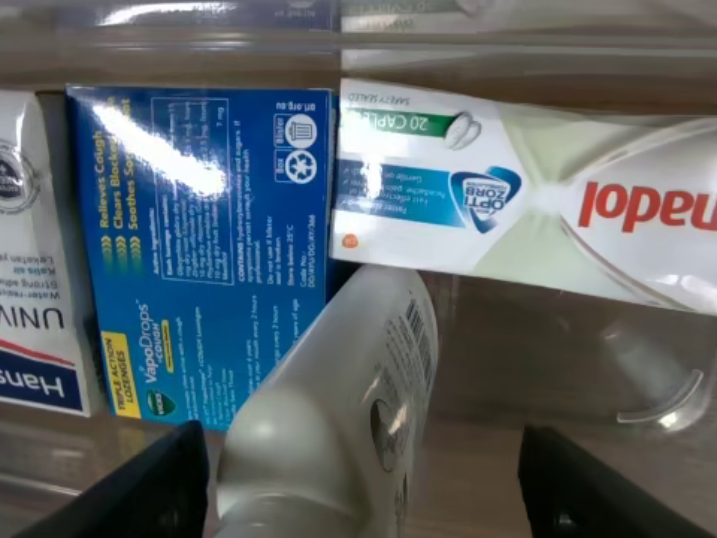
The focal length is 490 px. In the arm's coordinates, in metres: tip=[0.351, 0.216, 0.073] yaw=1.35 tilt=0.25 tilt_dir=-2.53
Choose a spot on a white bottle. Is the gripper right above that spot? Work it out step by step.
White bottle: at (323, 440)
Where the gripper would land: (375, 445)
Gap right in the picture ≈ -0.006 m
Gap up in the picture ≈ 0.008 m
Picture right, in the arm's axes = (cos(yaw), sin(yaw)) = (cos(1.35), sin(1.35)) = (0.219, 0.976)
Picture up, in the arm's axes = (-sin(yaw), cos(yaw)) = (-0.976, 0.219)
Move = gap right * picture right + gap up * picture up = -0.006 * (0.219, 0.976) + 0.008 * (-0.976, 0.219) = (-0.009, -0.004) m
Target = tip + move = (0.351, 0.216) + (-0.009, -0.004) = (0.342, 0.212) m
Distance to move = sqrt((-0.009)^2 + (-0.004)^2) = 0.010 m
Lined up (within 0.02 m)? 0.010 < 0.02, so yes
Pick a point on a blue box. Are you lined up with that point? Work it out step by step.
Blue box: at (203, 162)
Where the gripper would land: (375, 445)
Gap right in the picture ≈ -0.059 m
Gap up in the picture ≈ 0.051 m
Picture right, in the arm's axes = (cos(yaw), sin(yaw)) = (cos(1.35), sin(1.35)) = (0.219, 0.976)
Picture up, in the arm's axes = (-sin(yaw), cos(yaw)) = (-0.976, 0.219)
Move = gap right * picture right + gap up * picture up = -0.059 * (0.219, 0.976) + 0.051 * (-0.976, 0.219) = (-0.063, -0.046) m
Target = tip + move = (0.351, 0.216) + (-0.063, -0.046) = (0.288, 0.170) m
Distance to move = sqrt((-0.063)^2 + (-0.046)^2) = 0.078 m
Lined up (within 0.02 m)? 0.078 >= 0.02, so no
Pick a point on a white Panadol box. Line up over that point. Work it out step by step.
White Panadol box: at (644, 209)
Where the gripper would land: (375, 445)
Gap right in the picture ≈ 0.058 m
Gap up in the picture ≈ 0.042 m
Picture right, in the arm's axes = (cos(yaw), sin(yaw)) = (cos(1.35), sin(1.35)) = (0.219, 0.976)
Picture up, in the arm's axes = (-sin(yaw), cos(yaw)) = (-0.976, 0.219)
Move = gap right * picture right + gap up * picture up = 0.058 * (0.219, 0.976) + 0.042 * (-0.976, 0.219) = (-0.028, 0.066) m
Target = tip + move = (0.351, 0.216) + (-0.028, 0.066) = (0.323, 0.282) m
Distance to move = sqrt((-0.028)^2 + 0.066^2) = 0.072 m
Already lined up (within 0.02 m)? 0.072 >= 0.02, so no
